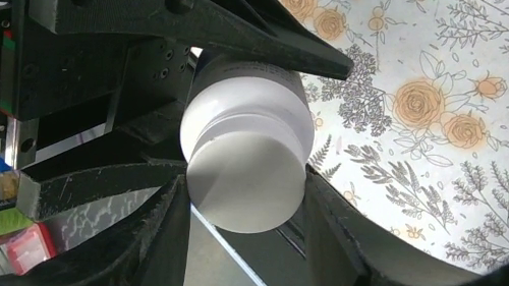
| gap fingertips the bottle at (245,135) | 2 centimetres. |
